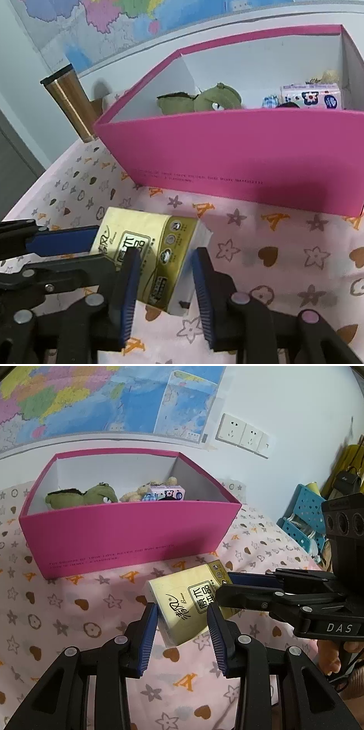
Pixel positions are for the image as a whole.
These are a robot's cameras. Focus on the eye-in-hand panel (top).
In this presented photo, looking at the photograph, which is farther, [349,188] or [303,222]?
[303,222]

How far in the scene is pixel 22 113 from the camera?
1095 mm

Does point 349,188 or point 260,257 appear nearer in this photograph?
point 349,188

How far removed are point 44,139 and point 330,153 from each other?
1.396 metres

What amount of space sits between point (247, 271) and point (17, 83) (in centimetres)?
122.6

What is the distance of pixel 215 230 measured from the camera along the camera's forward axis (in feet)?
0.739

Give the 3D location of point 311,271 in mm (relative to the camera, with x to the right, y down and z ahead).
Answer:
(102, 67, 154)

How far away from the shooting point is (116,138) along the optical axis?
26.5cm

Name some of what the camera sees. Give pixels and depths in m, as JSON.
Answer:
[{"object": "metal tumbler", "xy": [66, 103], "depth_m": 0.487}]

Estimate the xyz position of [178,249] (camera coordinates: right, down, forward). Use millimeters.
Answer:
(-2, 35, 121)

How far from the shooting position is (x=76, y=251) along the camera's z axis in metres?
0.156

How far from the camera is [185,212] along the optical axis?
257 millimetres

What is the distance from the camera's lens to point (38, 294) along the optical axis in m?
0.097

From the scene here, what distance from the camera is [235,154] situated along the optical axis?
194mm

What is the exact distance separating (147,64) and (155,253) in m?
0.487

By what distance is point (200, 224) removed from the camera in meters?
0.125

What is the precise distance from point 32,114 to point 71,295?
116.1 centimetres

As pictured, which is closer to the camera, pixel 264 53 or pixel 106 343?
pixel 106 343
